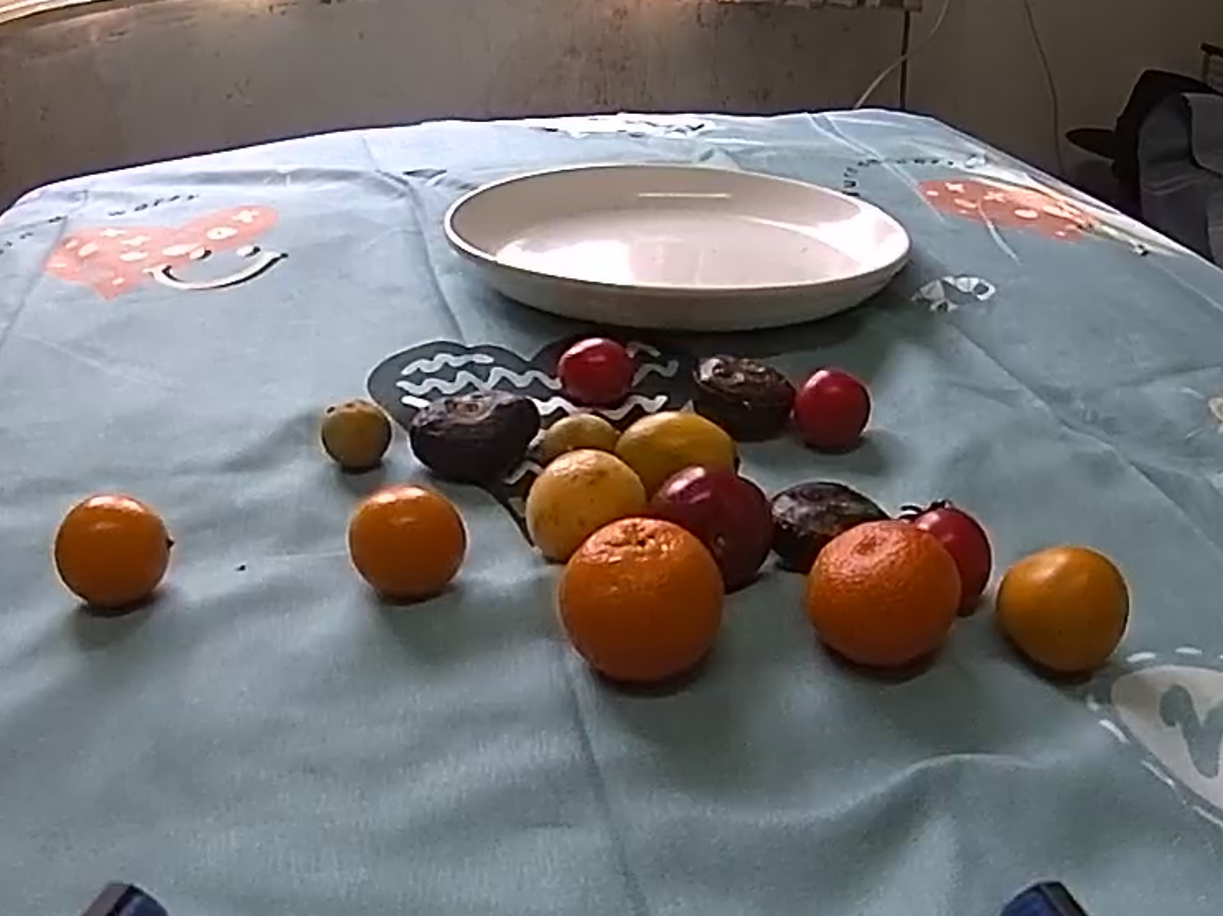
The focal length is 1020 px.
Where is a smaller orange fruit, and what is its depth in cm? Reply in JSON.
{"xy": [409, 541], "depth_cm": 30.5}
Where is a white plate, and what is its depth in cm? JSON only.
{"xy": [693, 251], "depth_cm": 56.0}
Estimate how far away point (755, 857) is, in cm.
23.3
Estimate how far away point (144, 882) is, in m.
0.224
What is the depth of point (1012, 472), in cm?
36.0
